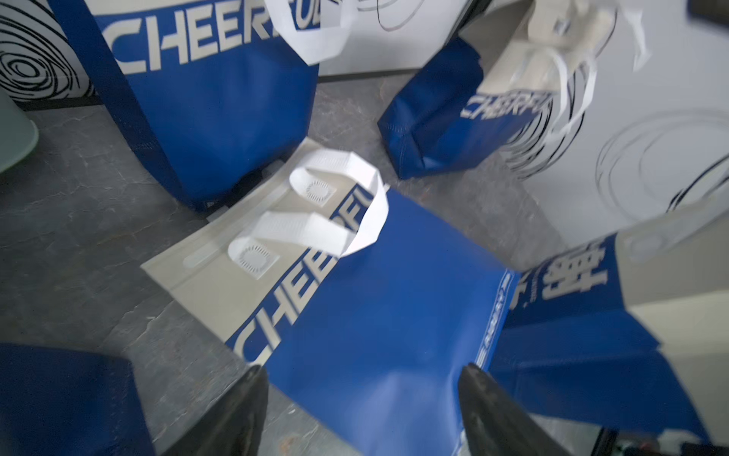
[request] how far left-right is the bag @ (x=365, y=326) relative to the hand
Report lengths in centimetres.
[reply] 0.3 to the right
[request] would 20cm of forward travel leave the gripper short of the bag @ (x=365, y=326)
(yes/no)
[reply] no
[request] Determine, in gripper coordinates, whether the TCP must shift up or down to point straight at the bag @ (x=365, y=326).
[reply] down
